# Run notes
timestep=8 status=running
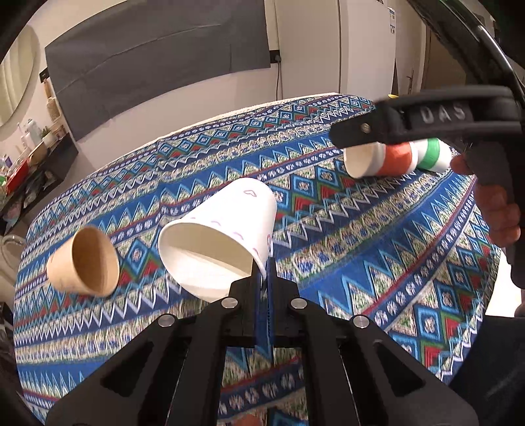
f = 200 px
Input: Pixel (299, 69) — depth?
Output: Roughly 886 mm
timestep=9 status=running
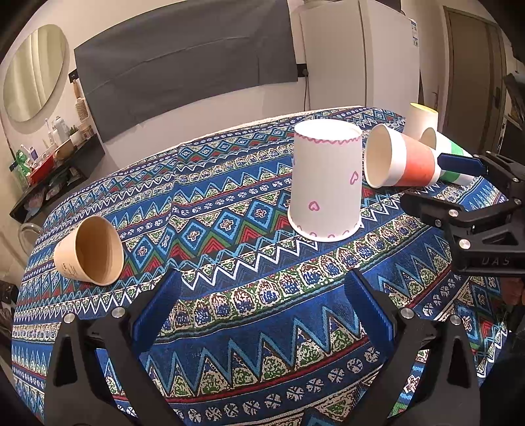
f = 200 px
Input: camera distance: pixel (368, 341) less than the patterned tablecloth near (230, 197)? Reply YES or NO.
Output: YES
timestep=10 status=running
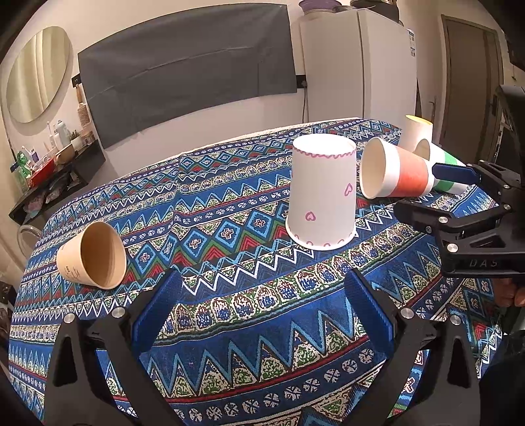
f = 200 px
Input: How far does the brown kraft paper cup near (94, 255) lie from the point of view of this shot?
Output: Roughly 181 mm
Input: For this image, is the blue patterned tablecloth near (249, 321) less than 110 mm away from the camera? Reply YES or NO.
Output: NO
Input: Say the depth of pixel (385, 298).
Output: Roughly 72 mm
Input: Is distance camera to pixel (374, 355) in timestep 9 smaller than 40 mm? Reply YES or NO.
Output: NO
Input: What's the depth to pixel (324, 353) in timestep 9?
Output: Roughly 106 mm
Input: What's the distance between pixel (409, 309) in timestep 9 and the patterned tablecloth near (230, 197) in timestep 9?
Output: Roughly 215 mm
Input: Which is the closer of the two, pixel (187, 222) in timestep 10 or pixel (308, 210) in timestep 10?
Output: Pixel (308, 210) in timestep 10
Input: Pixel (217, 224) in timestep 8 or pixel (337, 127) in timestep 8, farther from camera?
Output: Pixel (337, 127) in timestep 8
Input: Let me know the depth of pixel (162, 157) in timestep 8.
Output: Roughly 307 mm
